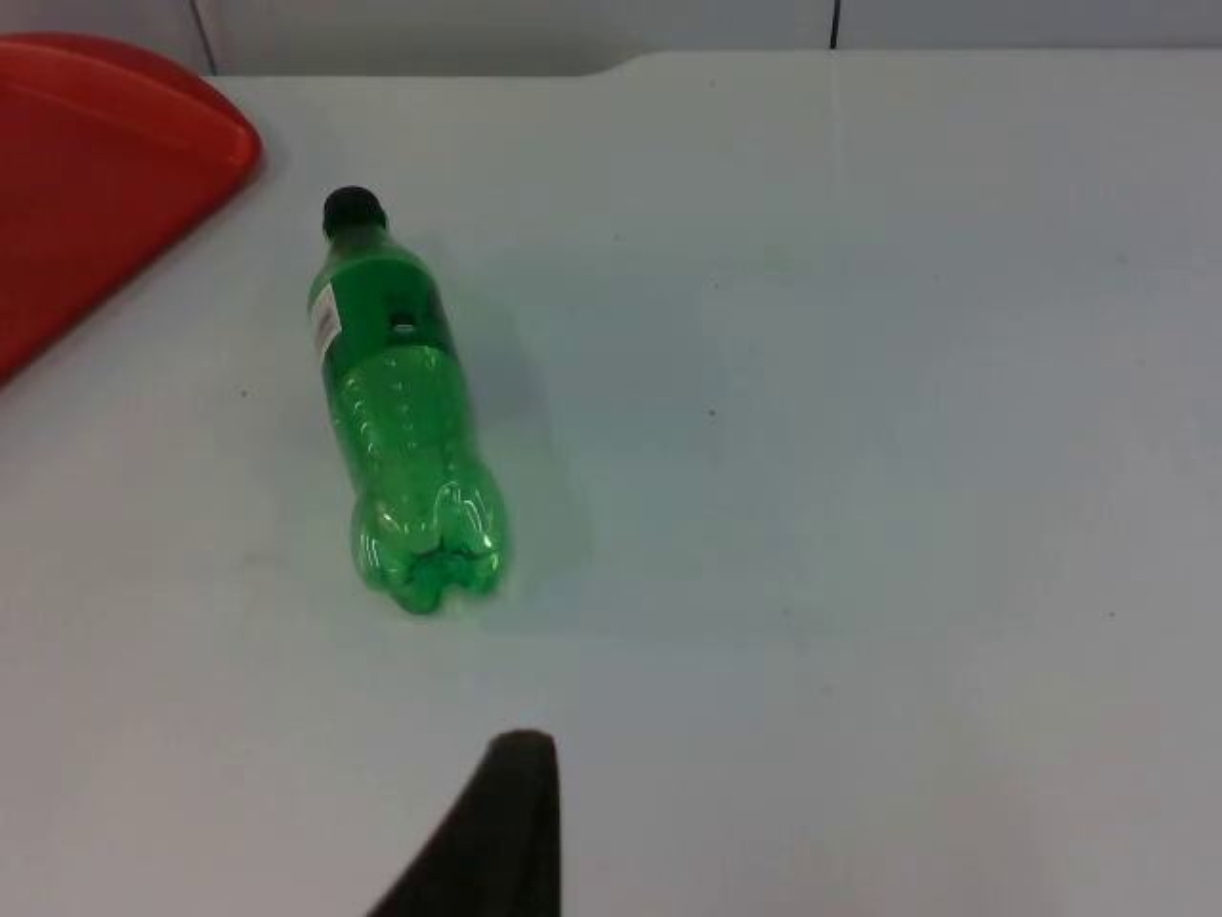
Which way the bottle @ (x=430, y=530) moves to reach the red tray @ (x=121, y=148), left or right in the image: left.
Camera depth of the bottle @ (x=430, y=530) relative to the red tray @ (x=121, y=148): closer.
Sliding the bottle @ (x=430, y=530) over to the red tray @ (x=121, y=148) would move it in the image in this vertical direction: up.
